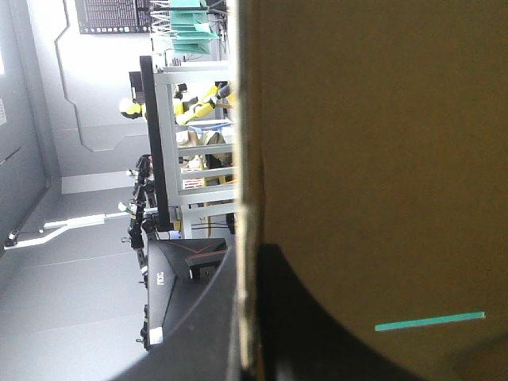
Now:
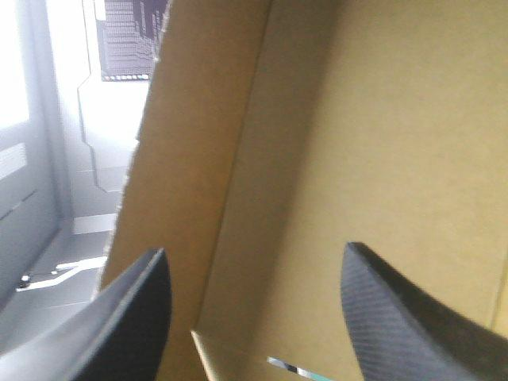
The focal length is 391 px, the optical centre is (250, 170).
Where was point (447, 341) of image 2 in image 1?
on the gripper
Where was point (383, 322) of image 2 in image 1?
on the gripper
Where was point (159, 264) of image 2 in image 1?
on the gripper
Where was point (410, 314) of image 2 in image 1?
on the gripper
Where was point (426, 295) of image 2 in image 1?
on the gripper
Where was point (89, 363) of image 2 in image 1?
on the gripper
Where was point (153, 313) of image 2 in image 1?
on the gripper
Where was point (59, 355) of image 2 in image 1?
on the gripper
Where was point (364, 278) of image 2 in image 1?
on the gripper
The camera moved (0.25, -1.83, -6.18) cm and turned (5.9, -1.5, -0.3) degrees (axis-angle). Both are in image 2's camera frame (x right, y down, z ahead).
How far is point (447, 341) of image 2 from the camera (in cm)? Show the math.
In image 1: it moves with the camera, so can't triangulate
Depth by eye: about 6.8 cm
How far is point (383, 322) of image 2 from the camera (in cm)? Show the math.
In image 1: it moves with the camera, so can't triangulate
Depth by eye: about 8.7 cm
